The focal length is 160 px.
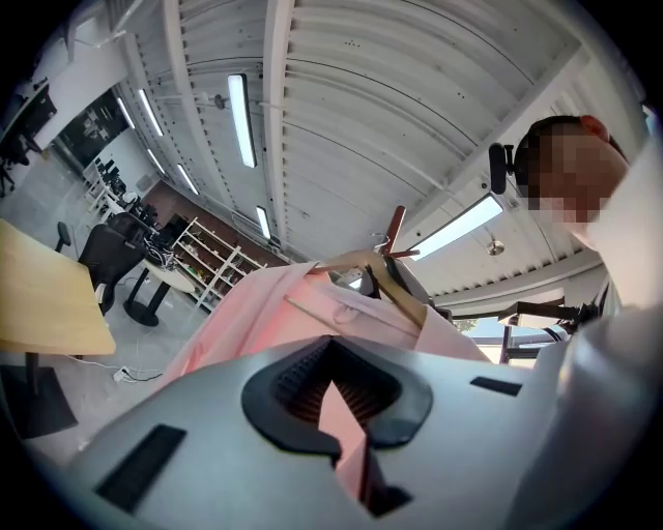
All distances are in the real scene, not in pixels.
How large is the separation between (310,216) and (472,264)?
2747 millimetres

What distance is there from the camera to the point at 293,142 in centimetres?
157.6

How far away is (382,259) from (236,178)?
11.938 feet

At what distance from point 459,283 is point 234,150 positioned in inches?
175.73

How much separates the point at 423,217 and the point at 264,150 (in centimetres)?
221.7

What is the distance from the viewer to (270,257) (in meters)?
4.210

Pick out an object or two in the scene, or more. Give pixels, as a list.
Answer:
- pink fabric [339,414]

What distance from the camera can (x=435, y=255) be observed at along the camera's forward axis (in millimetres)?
2098

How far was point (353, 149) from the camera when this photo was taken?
1383mm

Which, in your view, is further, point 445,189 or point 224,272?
point 224,272

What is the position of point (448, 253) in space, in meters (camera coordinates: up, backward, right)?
(0.154, -1.935, 1.672)

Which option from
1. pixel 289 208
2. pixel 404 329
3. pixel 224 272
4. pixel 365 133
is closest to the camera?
pixel 404 329

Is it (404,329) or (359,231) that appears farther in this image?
(359,231)

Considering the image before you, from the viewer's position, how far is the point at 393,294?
6.68 inches

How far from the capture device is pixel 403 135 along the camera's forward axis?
1.062 meters

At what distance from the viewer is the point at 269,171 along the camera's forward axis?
1.942 metres

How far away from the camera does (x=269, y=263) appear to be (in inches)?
162.18

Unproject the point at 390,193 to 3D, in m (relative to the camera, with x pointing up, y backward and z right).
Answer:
(0.804, -1.634, 0.675)
